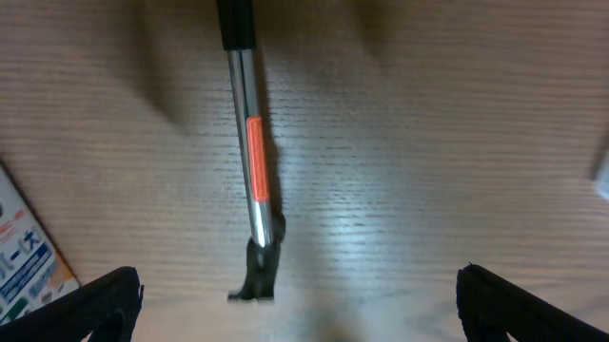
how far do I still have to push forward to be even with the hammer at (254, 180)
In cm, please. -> 3.7 centimetres.
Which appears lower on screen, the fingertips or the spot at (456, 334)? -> The spot at (456, 334).
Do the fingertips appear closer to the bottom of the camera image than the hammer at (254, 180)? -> Yes.
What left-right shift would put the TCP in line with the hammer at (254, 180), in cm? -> Left by 2.0 centimetres.
